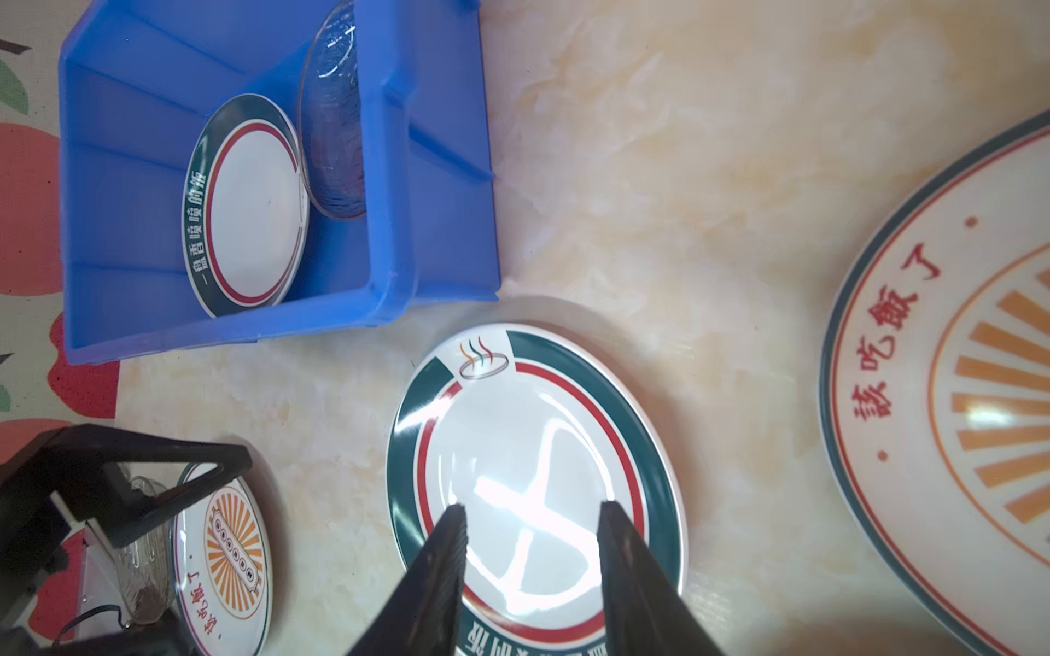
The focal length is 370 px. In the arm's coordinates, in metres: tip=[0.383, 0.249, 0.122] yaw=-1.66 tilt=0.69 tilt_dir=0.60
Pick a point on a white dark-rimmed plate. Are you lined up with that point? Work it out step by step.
White dark-rimmed plate: pixel (935, 367)
Spot straight below the gripper: (617, 433)
Error right in the image ≈ 0.114 m
Error up in the image ≈ 0.034 m
Image right, in the arm's axes = (cos(yaw), sin(yaw)) = (cos(-1.66), sin(-1.66)) = (-0.089, -0.996)
Image up, in the arm's axes = (-sin(yaw), cos(yaw)) = (0.996, -0.089)
Move = error right · image right + error up · image up = 0.114 · (-0.089, -0.996) + 0.034 · (0.996, -0.089) = (0.024, -0.117) m
Goal = tip + move = (0.383, 0.249) + (0.024, -0.117) = (0.407, 0.132) m
Length of the move = √(0.024² + (-0.117)²) = 0.119 m
Lined up (within 0.02 m)? 0.119 ≥ 0.02, so no
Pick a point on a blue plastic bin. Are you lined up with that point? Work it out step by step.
Blue plastic bin: pixel (158, 60)
Spot straight below the gripper: (617, 433)
Error right in the image ≈ -0.363 m
Error up in the image ≈ 0.258 m
Image right, in the arm's axes = (cos(yaw), sin(yaw)) = (cos(-1.66), sin(-1.66)) = (-0.089, -0.996)
Image up, in the arm's axes = (-sin(yaw), cos(yaw)) = (0.996, -0.089)
Move = error right · image right + error up · image up = -0.363 · (-0.089, -0.996) + 0.258 · (0.996, -0.089) = (0.289, 0.339) m
Goal = tip + move = (0.383, 0.249) + (0.289, 0.339) = (0.672, 0.588) m
Length of the move = √(0.289² + 0.339²) = 0.445 m
Lined up (within 0.02 m)? 0.445 ≥ 0.02, so no
